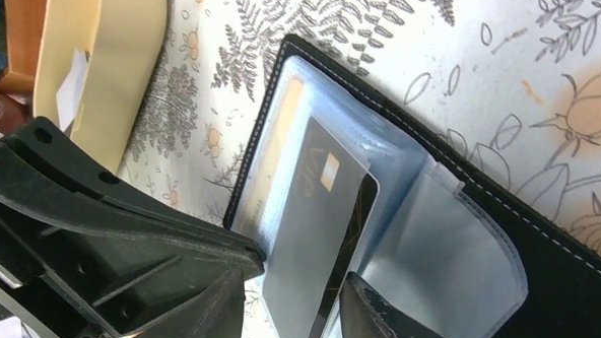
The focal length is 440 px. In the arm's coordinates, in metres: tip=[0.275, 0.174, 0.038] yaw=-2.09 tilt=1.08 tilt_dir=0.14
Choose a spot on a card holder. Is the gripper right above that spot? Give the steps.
Card holder: at (584, 310)
Going straight down, the gripper lands at: (315, 275)
Error right in the picture: about 0.078 m
Error up in the picture: about 0.001 m
Picture right, in the arm's axes = (cos(yaw), sin(yaw)) = (cos(-2.09), sin(-2.09)) = (-0.496, -0.868)
Picture up, in the arm's axes = (-sin(yaw), cos(yaw)) = (0.868, -0.496)
Move = error right * picture right + error up * picture up = 0.078 * (-0.496, -0.868) + 0.001 * (0.868, -0.496) = (-0.038, -0.068) m
Goal = tip + move = (0.275, 0.174) + (-0.038, -0.068) = (0.237, 0.106) m
Length of the move = sqrt((-0.038)^2 + (-0.068)^2) = 0.078 m
Lined up (within 0.02 m)? 0.078 >= 0.02, so no
